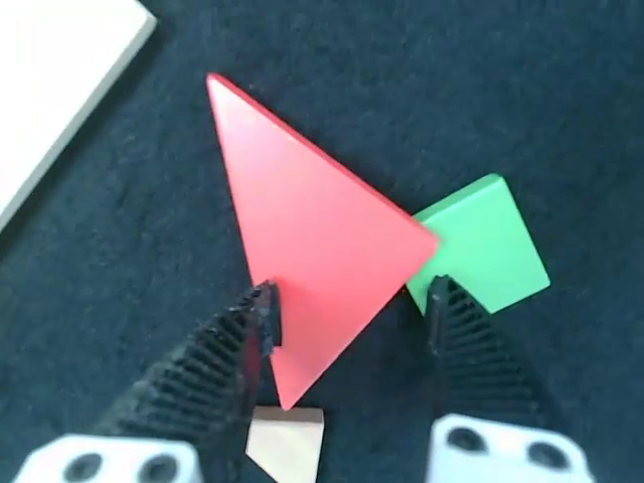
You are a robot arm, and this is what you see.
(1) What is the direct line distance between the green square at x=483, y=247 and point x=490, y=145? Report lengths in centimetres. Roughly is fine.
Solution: Roughly 3 centimetres in a straight line.
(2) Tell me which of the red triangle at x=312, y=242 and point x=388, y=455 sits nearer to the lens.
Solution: Should be the red triangle at x=312, y=242.
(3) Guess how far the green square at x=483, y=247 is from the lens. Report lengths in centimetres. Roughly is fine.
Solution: I'd say 12 centimetres.
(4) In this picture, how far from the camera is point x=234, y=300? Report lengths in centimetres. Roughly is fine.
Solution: Somewhere near 13 centimetres.
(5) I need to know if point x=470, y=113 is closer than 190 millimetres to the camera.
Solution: Yes
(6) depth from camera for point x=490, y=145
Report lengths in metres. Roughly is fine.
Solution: It's roughly 0.12 metres from the lens.
